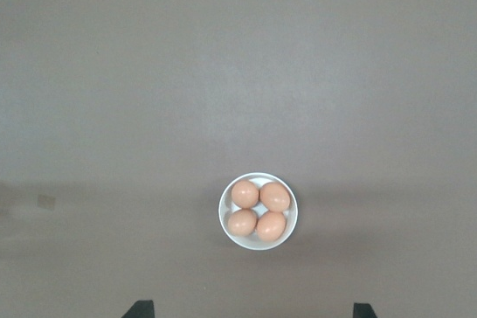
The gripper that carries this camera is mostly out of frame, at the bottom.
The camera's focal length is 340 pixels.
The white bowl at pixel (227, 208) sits 14.7 in from the gripper's fingertips.
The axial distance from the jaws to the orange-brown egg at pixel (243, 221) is 13.7 in.
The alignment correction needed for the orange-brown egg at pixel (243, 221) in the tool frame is 1.6 in left and 1.2 in down.
